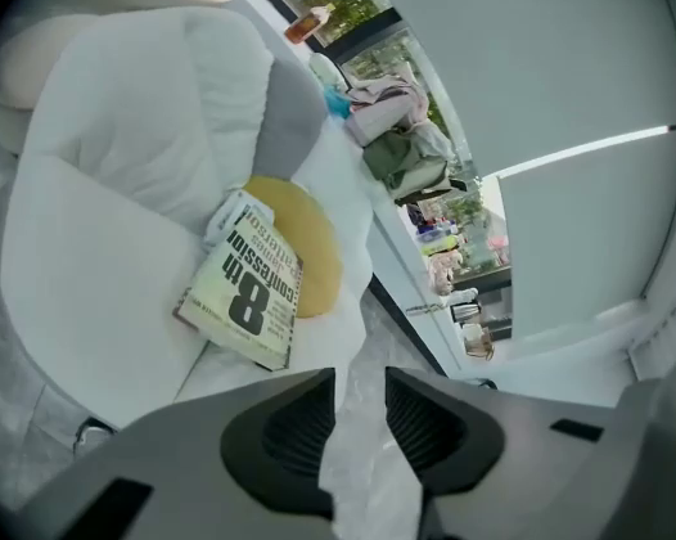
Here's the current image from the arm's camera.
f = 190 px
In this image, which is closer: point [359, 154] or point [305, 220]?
Point [305, 220]
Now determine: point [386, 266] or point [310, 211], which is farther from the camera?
Point [386, 266]
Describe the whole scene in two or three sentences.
A tilted view from above a gripper shows a white padded seat with a printed item and a round yellow object resting on it. Behind it, a pile of clothes and various small items line a ledge beside windows with partly lowered pale blinds. Greenery is visible outside, and the floor is grey.
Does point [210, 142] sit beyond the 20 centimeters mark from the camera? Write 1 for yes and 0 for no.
1
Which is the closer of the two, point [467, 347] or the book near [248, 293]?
The book near [248, 293]
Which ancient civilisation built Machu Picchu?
The Inca
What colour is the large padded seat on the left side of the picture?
The padded seat is white.
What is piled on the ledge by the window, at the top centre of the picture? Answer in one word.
Clothes
